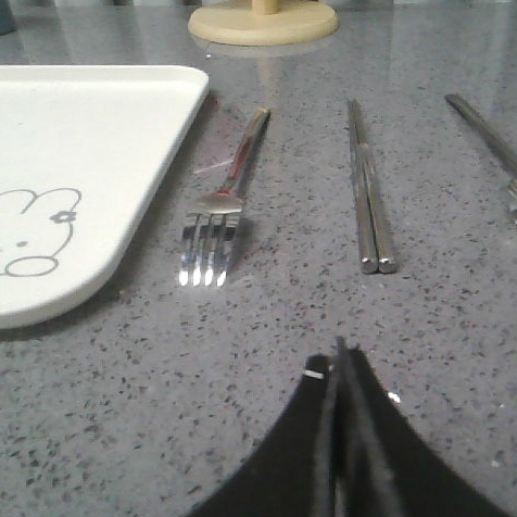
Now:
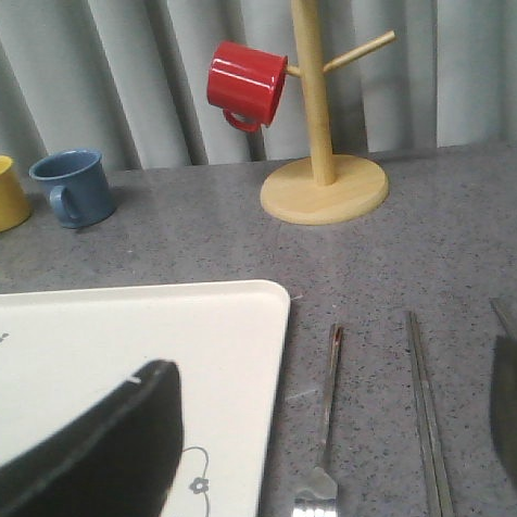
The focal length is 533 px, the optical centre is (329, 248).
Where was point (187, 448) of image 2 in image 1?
[55, 188]
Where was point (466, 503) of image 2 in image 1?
[405, 234]
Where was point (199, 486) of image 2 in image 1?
[63, 217]
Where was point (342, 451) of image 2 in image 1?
[257, 196]
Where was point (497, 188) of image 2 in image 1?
[458, 29]
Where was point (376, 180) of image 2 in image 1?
[324, 13]
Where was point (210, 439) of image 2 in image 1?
[86, 182]
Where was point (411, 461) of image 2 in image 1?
[340, 204]
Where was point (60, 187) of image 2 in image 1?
out of view
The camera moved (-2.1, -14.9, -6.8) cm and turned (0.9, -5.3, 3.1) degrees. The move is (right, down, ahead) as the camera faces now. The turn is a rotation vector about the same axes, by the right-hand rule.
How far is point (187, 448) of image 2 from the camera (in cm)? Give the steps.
Match in image 1: (55, 188)
Lens distortion: small
With the camera's turn undone = (55, 188) rotated by (-0.9, 5.3, -3.1) degrees = (113, 212)
Shift in y = 212 - 448 = -236 px
Pixels from centre = 212 - 248 = -36 px
Depth = (focal length × move down - pixels from centre × move ahead) / shift = (533 × (-14.9) - (-36) × (-6.8)) / (-236) = (-7941.7 - 244.8) / (-236) = -8186.5 / (-236) = 34.7 cm
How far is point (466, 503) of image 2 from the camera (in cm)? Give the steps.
Match in image 1: (405, 234)
Lens distortion: small
With the camera's turn undone = (405, 234) rotated by (-0.9, 5.3, -3.1) degrees = (455, 237)
Shift in y = 237 - 503 = -266 px
Pixels from centre = 237 - 248 = -11 px
Depth = (focal length × move down - pixels from centre × move ahead) / shift = (533 × (-14.9) - (-11) × (-6.8)) / (-266) = (-7941.7 - 74.8) / (-266) = -8016.5 / (-266) = 30.1 cm
